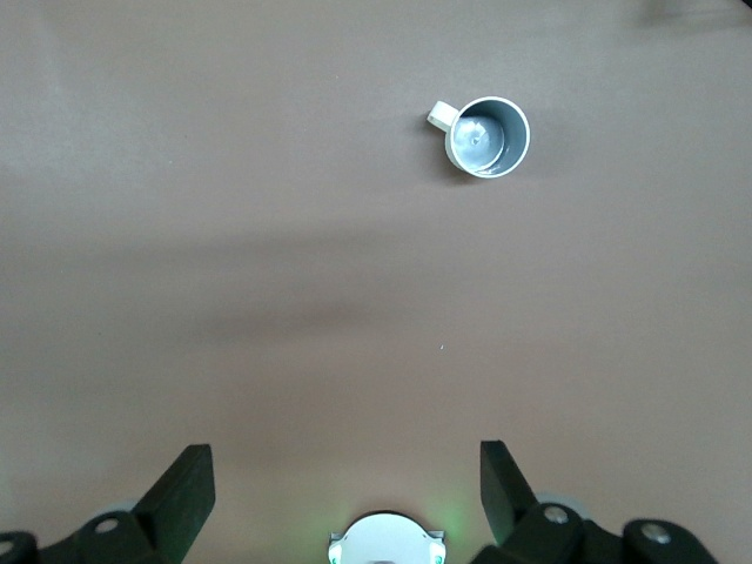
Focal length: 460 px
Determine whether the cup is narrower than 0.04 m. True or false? false
